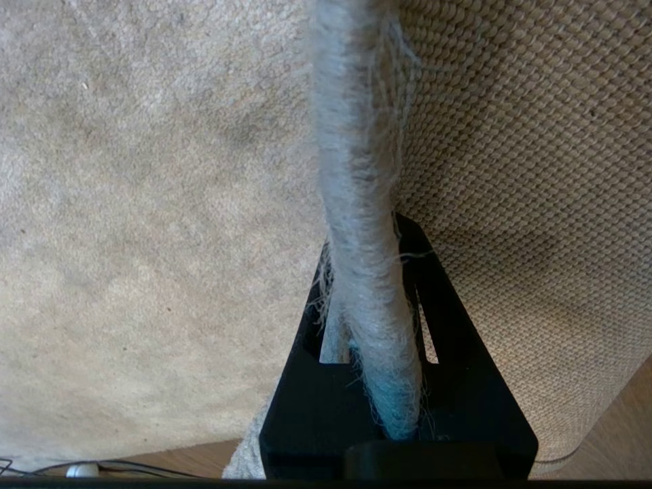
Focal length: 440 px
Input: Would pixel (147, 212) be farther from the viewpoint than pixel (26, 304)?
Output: no
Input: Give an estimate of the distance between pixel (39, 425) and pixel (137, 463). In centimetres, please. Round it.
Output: 16 centimetres
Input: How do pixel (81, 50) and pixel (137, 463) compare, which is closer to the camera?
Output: pixel (81, 50)
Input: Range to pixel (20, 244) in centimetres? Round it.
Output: 38 centimetres
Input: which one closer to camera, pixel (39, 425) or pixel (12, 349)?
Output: pixel (12, 349)
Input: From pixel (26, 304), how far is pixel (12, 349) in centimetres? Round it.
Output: 12 centimetres
